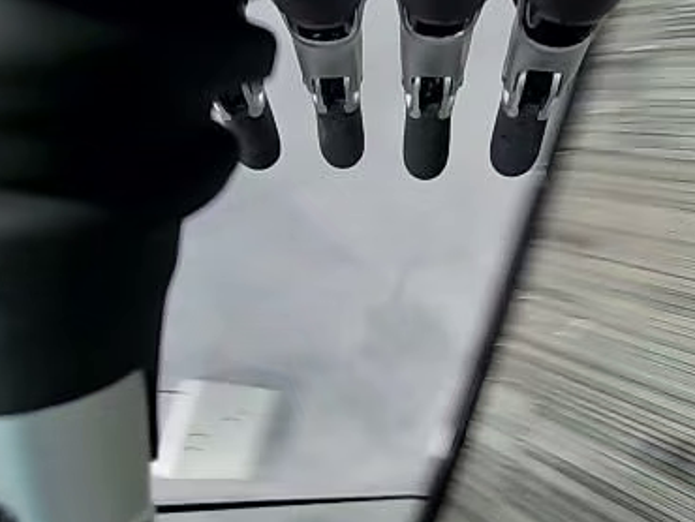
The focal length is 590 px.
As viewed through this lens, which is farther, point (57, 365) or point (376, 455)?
point (376, 455)

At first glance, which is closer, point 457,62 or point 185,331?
point 457,62

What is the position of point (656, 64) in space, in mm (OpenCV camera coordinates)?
(394, -250, 758)

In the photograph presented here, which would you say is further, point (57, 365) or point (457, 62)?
point (457, 62)

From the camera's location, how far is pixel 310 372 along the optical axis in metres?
0.572

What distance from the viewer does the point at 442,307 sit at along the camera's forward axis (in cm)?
66.7

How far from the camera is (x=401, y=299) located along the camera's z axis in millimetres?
623

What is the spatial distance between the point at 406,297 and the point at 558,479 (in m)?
0.301

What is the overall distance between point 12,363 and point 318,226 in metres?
0.473

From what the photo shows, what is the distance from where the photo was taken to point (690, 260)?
0.666 meters

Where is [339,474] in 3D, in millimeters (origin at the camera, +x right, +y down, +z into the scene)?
(-9, 229, 626)

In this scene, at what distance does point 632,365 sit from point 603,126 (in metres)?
0.320

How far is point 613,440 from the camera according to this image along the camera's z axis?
0.659 meters

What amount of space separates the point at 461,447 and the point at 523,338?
6.51 inches

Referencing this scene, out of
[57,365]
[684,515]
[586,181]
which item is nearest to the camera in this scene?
[57,365]

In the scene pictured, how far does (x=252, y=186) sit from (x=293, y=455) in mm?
271

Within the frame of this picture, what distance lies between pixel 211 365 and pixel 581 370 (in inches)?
17.98

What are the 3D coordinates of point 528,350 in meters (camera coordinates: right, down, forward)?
(0.240, 0.118, 0.769)

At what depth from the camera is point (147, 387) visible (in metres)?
0.077

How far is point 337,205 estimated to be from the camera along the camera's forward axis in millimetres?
542

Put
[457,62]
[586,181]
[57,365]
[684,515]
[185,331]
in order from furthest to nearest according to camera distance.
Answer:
[586,181] → [684,515] → [185,331] → [457,62] → [57,365]

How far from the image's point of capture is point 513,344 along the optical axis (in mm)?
768

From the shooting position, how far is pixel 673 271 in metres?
0.674
